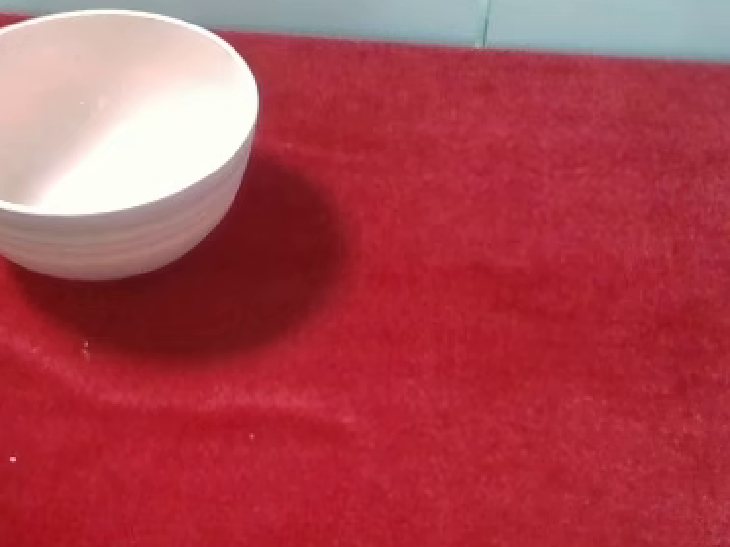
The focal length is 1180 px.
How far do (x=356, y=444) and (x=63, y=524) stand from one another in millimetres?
119

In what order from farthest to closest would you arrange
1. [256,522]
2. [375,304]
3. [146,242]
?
[375,304]
[146,242]
[256,522]

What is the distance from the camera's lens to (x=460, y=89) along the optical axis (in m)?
0.656

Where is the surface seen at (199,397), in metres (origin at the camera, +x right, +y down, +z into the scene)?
(-0.069, 0.052, 0.488)

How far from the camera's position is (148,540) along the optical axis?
17.15 inches

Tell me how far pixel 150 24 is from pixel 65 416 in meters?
0.197

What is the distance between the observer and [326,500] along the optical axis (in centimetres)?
45.2

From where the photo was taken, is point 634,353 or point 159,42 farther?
point 159,42

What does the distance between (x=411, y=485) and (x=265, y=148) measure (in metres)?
0.225

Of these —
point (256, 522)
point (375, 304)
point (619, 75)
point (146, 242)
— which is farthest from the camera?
point (619, 75)

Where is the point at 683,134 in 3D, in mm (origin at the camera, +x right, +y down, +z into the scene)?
(162, -70, 629)

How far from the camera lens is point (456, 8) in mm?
702

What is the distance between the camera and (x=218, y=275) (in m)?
0.543

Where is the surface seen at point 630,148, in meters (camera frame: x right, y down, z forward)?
(0.134, -0.063, 0.620)

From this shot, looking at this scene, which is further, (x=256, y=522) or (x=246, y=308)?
(x=246, y=308)

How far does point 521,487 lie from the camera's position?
46.1 centimetres

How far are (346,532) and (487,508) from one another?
55mm

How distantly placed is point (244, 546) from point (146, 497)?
4.5cm

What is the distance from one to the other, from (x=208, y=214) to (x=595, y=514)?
200mm

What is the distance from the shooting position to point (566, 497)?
0.459 m

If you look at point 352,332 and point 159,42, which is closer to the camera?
point 352,332

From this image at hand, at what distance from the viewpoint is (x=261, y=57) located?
2.212ft

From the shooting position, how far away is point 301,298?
1.749ft
